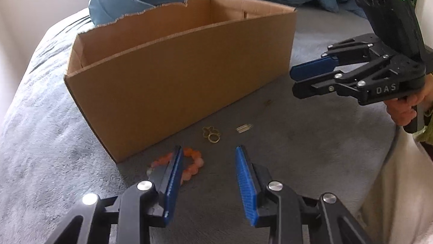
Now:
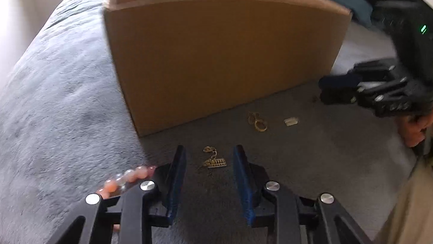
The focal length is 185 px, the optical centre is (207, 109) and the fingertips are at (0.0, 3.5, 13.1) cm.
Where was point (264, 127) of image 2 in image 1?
[218, 138]
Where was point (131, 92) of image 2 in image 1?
[102, 132]
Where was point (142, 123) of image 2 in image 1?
[116, 152]
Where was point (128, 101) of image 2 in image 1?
[101, 139]
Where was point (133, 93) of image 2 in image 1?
[104, 133]
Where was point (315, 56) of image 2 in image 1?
[268, 61]
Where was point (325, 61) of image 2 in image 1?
[279, 64]
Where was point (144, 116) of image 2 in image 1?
[117, 147]
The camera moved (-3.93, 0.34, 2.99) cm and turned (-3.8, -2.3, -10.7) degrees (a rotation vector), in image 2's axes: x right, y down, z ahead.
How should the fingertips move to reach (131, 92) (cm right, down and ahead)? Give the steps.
Same point in image 1: (102, 132)
Lens distortion: too large to triangulate
Estimated depth ≈ 12.2 cm
Right of the camera ≈ -5.3 cm
Down from the camera ≈ -1.2 cm
From the fingertips = (right, down, depth) − fingertips = (-5.3, -1.2, 12.2) − (0.0, 3.5, 13.1) = (-5.3, -4.7, -0.9) cm
Between the fingers? no
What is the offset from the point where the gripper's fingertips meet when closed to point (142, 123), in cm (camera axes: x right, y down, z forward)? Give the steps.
Same point in image 1: (116, 152)
Lens distortion: too large to triangulate
Estimated depth ≈ 14.5 cm
Right of the camera ≈ -5.3 cm
Down from the camera ≈ 1.1 cm
From the fingertips = (right, down, depth) − fingertips = (-5.3, 1.1, 14.5) − (0.0, 3.5, 13.1) = (-5.3, -2.4, 1.4) cm
Between the fingers? no
